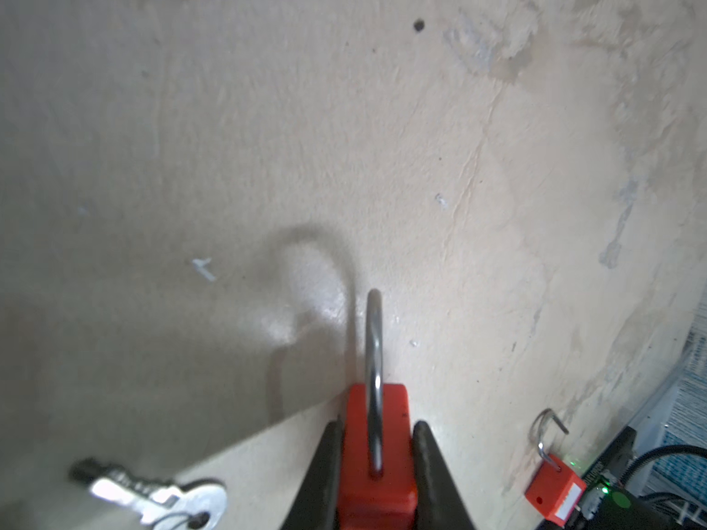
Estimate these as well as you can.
If this photo were flipped horizontally, left to right, would the white label seen at (570, 499) be on the right or left side of the loose key seen at (170, 498)?
Left.
From the camera's view, is it untrue that the white label seen at (570, 499) is not to the right of the loose key seen at (170, 498)?
Yes.
If two balls were rolled at equal speed straight from the camera, one to the loose key seen at (170, 498) and one to the white label seen at (570, 499), which object would be hit first, the white label seen at (570, 499) or the loose key seen at (170, 498)?
The loose key.
If they were exactly equal in size, which would fill less of the frame: the loose key seen at (170, 498) or the white label seen at (570, 499)?
The white label.
